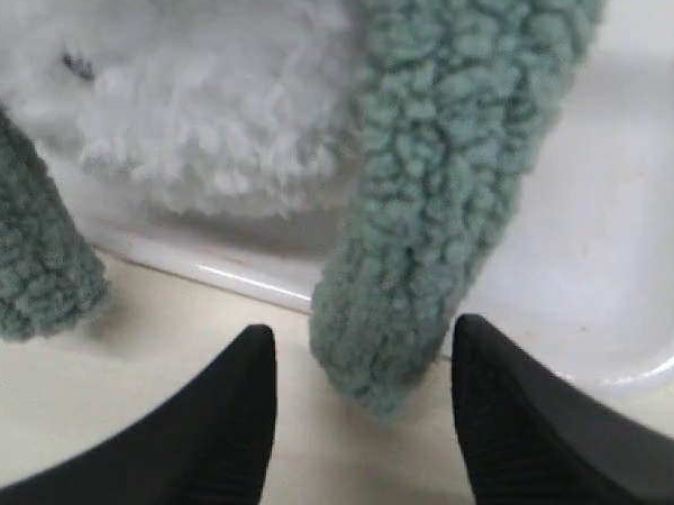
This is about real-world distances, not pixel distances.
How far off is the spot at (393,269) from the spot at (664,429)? ~97 mm
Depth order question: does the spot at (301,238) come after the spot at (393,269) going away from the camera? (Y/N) Y
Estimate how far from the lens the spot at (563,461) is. ~64 mm
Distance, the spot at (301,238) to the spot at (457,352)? ~72 mm
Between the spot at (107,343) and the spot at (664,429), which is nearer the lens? the spot at (664,429)
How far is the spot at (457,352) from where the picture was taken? ~112 mm
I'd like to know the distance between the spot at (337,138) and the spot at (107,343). ~114 mm
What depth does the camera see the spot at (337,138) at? ~96 mm
